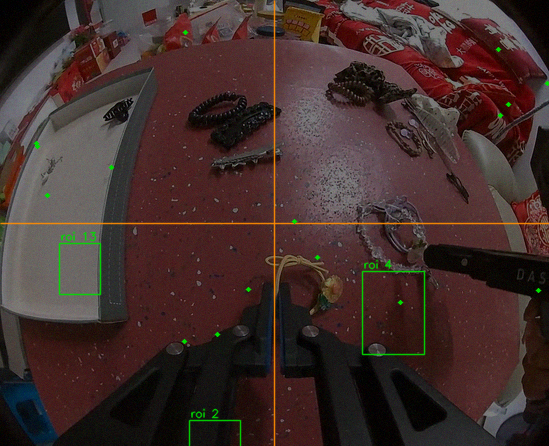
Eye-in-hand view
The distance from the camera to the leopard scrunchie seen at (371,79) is 0.215 metres.
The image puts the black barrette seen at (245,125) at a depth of 0.180 metres.
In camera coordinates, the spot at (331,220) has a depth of 0.168 metres.
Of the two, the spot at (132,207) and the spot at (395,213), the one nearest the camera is the spot at (132,207).
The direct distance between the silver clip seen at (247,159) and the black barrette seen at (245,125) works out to 0.041 metres.
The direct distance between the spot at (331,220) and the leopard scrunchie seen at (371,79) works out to 0.228 metres.
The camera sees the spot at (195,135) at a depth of 0.181 metres.
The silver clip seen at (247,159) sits 0.170 metres from the camera.
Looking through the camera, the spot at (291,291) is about 0.146 metres away.
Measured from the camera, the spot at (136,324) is 0.122 metres away.
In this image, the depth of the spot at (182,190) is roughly 0.160 metres.
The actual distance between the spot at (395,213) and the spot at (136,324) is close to 0.241 metres.
